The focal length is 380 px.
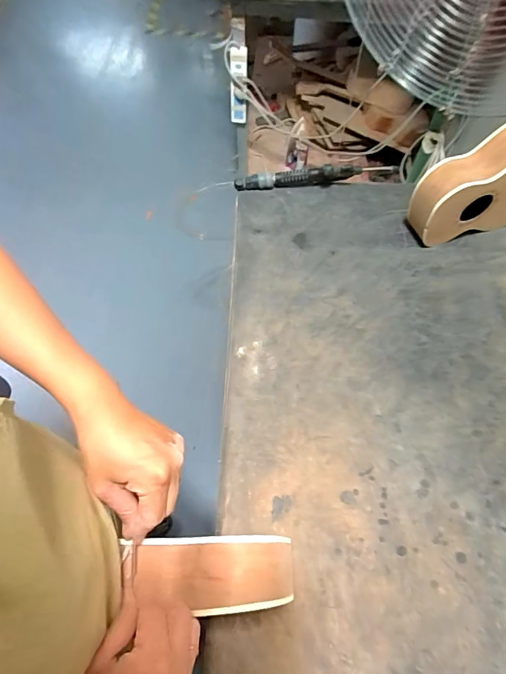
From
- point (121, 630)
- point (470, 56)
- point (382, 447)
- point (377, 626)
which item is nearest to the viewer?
point (121, 630)

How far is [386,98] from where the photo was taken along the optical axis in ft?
5.337

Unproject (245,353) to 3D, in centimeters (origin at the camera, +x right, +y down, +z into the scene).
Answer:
(-1.0, 2.9, 58.2)

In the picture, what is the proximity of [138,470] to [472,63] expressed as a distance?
112.0cm

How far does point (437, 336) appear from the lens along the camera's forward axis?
594 mm

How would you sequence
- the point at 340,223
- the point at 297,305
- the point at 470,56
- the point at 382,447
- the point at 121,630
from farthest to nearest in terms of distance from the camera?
the point at 470,56 > the point at 340,223 > the point at 297,305 > the point at 382,447 > the point at 121,630

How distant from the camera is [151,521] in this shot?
1.051 ft

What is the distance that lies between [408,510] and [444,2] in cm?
103.8

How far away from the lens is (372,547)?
45.2cm

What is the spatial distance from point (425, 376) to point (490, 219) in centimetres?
32.7

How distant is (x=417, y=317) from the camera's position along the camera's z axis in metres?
0.613

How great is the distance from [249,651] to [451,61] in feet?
3.974

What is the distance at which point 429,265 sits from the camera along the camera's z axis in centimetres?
66.4

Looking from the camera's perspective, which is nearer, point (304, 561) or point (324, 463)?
point (304, 561)

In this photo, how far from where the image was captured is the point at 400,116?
1.685 metres

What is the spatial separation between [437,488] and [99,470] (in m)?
0.423

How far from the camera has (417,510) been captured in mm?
473

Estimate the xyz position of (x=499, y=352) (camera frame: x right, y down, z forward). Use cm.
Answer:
(38.4, 2.7, 57.4)

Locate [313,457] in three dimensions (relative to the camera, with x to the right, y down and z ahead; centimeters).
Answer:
(8.4, 16.7, 50.7)

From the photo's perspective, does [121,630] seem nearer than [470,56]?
Yes

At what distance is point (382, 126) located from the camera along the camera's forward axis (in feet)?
5.691

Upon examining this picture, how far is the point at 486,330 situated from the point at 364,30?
0.929 metres
